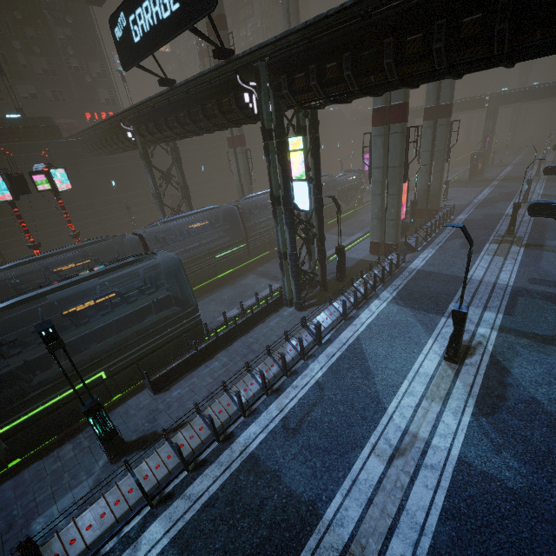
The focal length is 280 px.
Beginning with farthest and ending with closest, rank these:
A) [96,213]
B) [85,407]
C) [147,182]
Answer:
1. [147,182]
2. [96,213]
3. [85,407]

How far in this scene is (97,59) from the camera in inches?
1453

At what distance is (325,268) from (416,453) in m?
10.6

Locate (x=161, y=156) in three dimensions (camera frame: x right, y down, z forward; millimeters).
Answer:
(-14501, -15040, 34500)

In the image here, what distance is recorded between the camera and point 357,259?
71.9ft

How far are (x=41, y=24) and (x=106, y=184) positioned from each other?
2047cm

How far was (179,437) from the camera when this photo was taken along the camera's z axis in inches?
360

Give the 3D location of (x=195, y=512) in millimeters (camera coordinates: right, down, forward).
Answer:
(-2288, 6524, 7746)

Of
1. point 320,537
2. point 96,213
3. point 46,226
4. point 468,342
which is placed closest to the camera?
point 320,537

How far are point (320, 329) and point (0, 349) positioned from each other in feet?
39.0

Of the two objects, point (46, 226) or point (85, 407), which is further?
point (46, 226)

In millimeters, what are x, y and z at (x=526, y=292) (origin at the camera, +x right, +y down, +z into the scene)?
(13549, 780, 15133)

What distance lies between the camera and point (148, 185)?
34.2 m

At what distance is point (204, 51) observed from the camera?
39156mm

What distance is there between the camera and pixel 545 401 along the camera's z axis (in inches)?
369

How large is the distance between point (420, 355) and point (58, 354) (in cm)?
1568

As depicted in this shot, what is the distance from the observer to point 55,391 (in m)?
10.1

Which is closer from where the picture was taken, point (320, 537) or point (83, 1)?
point (320, 537)

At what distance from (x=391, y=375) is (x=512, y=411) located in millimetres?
3788

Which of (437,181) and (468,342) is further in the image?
(437,181)

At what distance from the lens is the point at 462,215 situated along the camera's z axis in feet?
94.2

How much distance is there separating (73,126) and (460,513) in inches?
1986

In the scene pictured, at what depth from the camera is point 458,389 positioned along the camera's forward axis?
10.2 meters
